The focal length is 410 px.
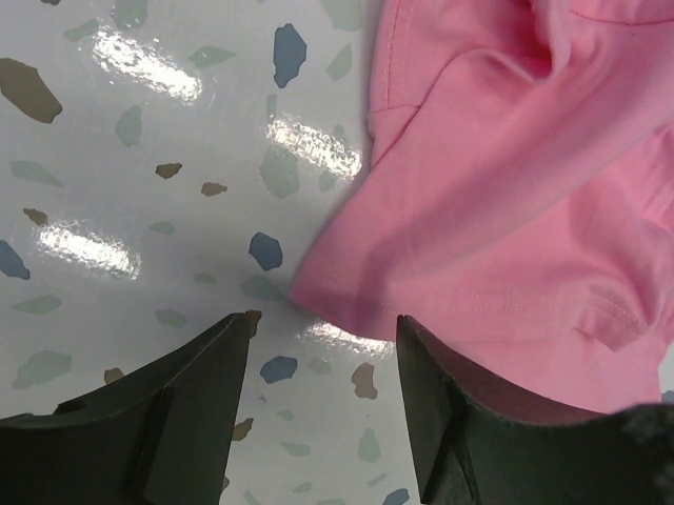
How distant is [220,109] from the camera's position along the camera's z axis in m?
0.146

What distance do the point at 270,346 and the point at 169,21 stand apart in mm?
124

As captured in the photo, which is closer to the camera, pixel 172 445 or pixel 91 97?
pixel 172 445

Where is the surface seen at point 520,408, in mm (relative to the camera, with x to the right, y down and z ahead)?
(30, 26, 69)

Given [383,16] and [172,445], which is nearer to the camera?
[172,445]

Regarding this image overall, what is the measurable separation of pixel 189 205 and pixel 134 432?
0.099 meters

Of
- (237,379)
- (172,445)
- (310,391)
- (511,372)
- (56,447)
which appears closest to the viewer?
(56,447)

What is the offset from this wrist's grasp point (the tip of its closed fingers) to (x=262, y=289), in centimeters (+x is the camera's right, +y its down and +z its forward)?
(-2.4, -1.1, 1.6)

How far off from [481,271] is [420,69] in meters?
0.093

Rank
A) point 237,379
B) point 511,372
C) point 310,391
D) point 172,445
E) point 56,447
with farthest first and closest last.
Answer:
point 511,372
point 310,391
point 237,379
point 172,445
point 56,447

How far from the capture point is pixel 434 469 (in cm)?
9.2

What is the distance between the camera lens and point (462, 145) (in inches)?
6.89

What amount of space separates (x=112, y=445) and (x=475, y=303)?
16.0 cm

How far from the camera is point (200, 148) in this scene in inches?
5.79

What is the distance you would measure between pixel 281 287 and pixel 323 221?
0.032 metres

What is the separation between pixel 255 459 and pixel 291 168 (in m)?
0.126

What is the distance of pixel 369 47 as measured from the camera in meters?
0.157

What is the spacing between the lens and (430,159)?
171 millimetres

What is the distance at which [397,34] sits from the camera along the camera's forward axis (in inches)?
6.07

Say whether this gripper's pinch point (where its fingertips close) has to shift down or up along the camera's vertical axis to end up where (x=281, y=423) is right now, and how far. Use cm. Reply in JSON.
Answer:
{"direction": "down", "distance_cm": 4.9}

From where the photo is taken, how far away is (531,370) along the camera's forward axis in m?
0.216

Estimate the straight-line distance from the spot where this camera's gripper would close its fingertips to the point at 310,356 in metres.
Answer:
0.035

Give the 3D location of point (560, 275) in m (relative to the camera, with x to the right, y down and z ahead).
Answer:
(0.104, 0.009, 0.195)

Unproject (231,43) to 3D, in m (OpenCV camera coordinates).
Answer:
(-0.040, -0.075, 0.143)

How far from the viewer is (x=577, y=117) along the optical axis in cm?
16.7

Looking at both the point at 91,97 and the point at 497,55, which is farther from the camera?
the point at 497,55

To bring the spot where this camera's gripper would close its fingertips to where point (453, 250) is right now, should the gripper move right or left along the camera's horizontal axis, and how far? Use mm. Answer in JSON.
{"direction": "right", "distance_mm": 55}
